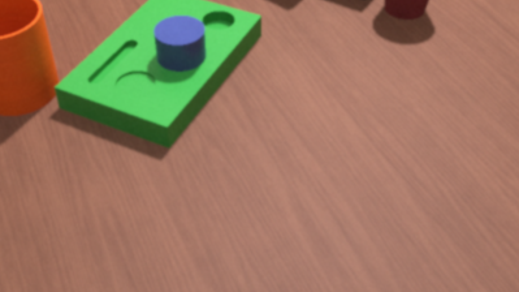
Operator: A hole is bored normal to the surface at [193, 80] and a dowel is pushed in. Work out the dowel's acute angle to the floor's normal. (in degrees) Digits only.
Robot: 0
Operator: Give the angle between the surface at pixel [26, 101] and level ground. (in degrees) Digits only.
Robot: 90
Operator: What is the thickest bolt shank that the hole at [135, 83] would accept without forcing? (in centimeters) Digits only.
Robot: 4
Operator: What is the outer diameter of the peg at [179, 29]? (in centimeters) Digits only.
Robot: 5
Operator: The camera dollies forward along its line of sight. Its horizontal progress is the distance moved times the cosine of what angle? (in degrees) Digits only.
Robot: 44
